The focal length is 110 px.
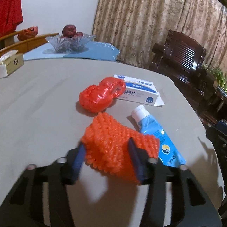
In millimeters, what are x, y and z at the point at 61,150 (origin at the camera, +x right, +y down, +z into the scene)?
(-68, 49, 126)

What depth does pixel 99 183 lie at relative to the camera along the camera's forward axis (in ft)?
0.35

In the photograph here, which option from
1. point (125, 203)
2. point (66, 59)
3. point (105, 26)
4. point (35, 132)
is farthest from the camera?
point (105, 26)

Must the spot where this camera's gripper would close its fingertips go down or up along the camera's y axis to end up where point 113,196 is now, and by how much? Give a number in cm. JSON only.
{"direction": "down", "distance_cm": 6.0}

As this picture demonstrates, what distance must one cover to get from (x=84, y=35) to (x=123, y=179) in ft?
2.27

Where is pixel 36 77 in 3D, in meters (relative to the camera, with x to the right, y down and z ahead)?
(-0.219, -0.106, 0.240)

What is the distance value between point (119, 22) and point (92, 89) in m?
2.24

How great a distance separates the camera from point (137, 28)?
152.0 cm

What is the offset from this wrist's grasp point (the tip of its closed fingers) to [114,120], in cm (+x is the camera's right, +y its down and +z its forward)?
(0.9, -2.7, 1.5)

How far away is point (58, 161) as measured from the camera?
68 mm

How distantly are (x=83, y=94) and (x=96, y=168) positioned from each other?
0.370 ft

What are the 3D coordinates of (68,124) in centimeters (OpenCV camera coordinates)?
(-7.0, 1.7, 15.8)

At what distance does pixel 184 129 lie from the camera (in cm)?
20.5

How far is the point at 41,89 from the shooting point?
0.20 meters

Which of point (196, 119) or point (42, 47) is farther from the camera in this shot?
point (42, 47)

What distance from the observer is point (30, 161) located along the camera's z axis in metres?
0.10

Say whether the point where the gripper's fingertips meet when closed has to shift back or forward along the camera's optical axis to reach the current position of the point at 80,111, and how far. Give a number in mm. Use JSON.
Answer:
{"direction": "forward", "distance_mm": 53}

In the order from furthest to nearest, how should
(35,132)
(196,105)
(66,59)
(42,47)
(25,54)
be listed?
1. (196,105)
2. (42,47)
3. (25,54)
4. (66,59)
5. (35,132)

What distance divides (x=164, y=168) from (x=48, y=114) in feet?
0.60

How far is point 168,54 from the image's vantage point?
1350mm

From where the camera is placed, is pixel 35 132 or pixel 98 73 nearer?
pixel 35 132

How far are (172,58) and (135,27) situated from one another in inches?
36.06

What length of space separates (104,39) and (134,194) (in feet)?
8.11

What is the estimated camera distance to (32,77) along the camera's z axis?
9.42 inches

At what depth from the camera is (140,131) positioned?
0.17 metres

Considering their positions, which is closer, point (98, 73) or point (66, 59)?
point (98, 73)

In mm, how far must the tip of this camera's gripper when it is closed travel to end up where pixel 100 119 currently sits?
31
